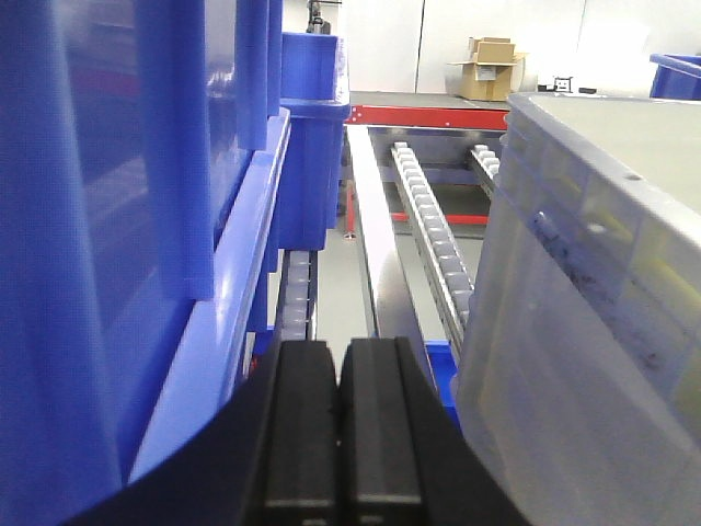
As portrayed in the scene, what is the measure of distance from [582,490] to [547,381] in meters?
0.049

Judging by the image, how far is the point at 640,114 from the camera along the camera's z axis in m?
0.335

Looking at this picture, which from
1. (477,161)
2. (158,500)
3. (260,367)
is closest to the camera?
(158,500)

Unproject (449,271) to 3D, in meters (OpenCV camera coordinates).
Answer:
(0.129, 0.037, 0.625)

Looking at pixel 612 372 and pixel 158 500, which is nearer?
pixel 158 500

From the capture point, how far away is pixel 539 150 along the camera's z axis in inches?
10.66

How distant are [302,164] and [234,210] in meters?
0.286

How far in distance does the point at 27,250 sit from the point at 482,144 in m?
1.050

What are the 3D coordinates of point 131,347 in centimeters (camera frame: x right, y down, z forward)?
(-6.7, 3.5, 17.9)

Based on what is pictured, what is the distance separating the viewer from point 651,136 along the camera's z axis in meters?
0.340

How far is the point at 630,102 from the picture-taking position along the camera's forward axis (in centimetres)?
33.6

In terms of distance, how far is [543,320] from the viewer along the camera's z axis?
0.273 meters

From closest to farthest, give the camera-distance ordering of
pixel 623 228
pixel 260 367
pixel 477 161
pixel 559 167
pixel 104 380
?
pixel 260 367, pixel 104 380, pixel 623 228, pixel 559 167, pixel 477 161

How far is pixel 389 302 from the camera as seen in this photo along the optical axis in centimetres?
49.9

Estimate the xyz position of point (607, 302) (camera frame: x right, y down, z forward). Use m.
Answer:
(0.100, 0.024, 0.204)

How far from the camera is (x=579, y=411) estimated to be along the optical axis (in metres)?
0.233

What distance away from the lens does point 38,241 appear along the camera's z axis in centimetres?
11.3

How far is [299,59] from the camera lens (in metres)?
0.787

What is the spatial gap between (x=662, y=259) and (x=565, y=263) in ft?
0.230

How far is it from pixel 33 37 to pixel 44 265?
4.6 cm

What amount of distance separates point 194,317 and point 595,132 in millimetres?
269

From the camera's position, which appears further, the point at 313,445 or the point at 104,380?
the point at 104,380

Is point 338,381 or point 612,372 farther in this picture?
point 612,372
